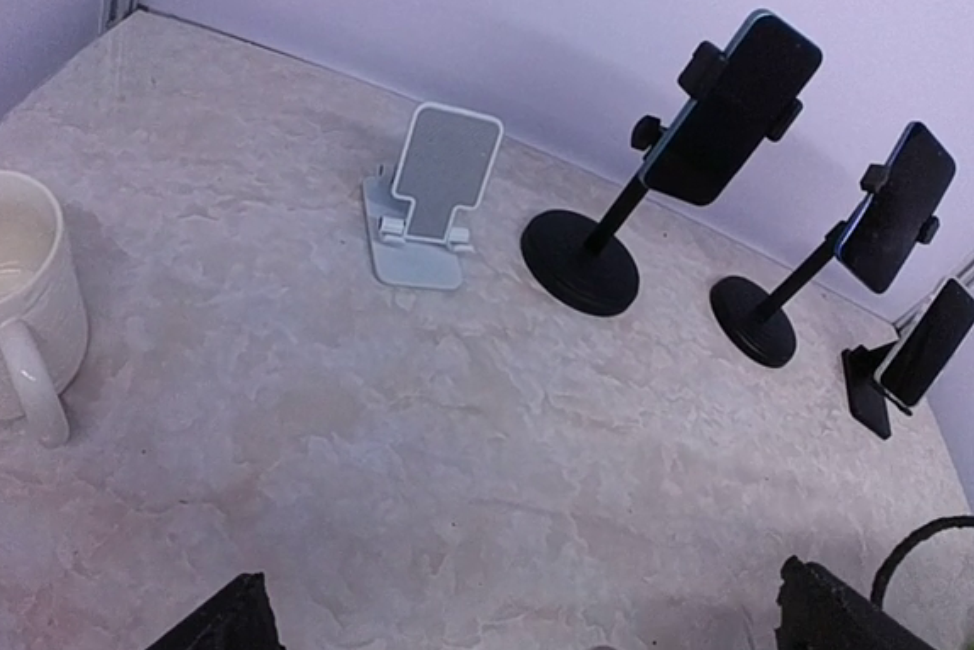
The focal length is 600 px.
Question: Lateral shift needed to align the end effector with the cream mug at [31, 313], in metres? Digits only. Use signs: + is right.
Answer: -0.212

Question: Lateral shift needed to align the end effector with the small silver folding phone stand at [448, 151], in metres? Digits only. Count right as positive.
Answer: -0.047

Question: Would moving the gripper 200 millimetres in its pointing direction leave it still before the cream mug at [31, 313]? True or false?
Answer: false

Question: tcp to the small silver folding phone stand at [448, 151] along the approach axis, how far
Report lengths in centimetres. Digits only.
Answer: 32.9

